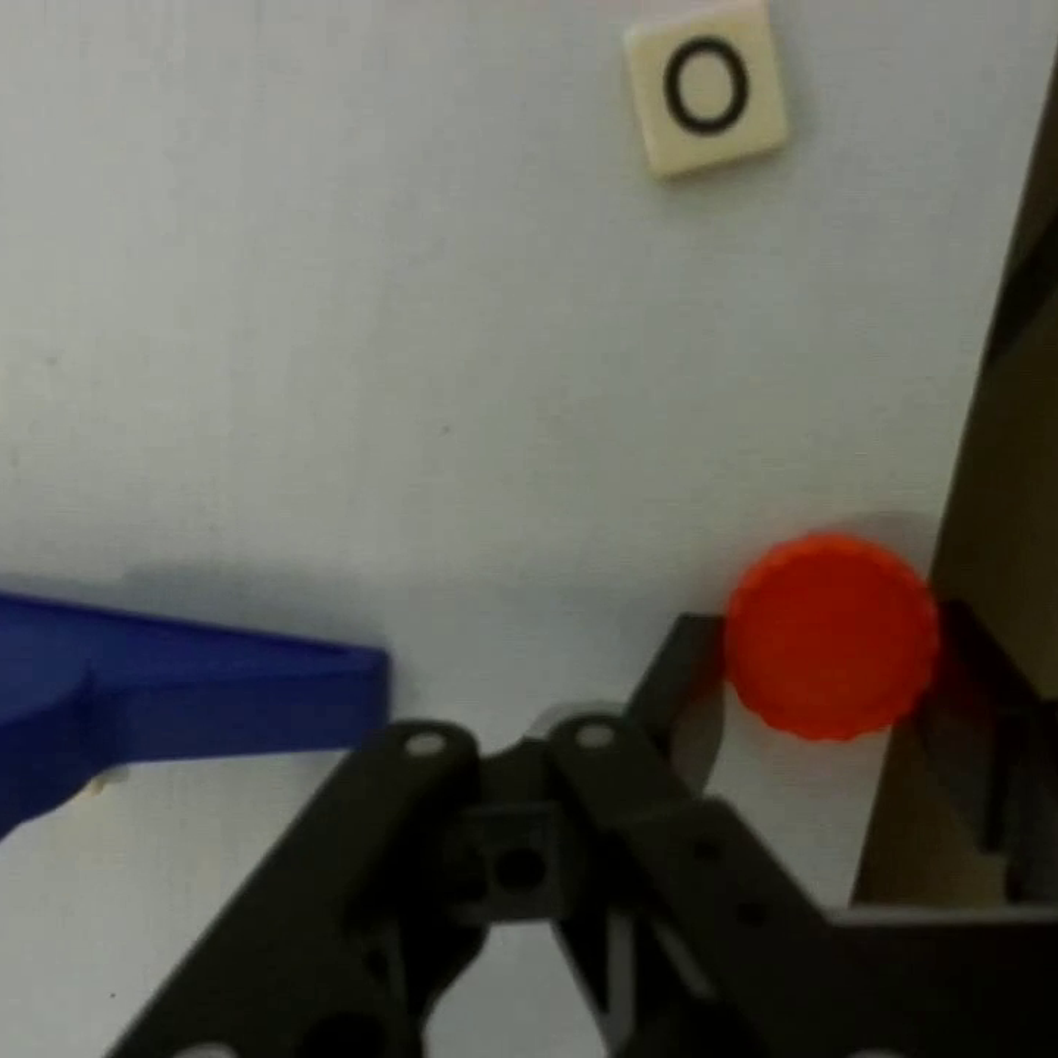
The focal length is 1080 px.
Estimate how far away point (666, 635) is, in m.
0.169
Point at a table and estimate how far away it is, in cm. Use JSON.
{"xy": [415, 366], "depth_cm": 15.7}
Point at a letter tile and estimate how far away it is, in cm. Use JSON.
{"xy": [710, 90], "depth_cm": 14.0}
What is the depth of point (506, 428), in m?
0.159
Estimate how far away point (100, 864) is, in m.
0.189
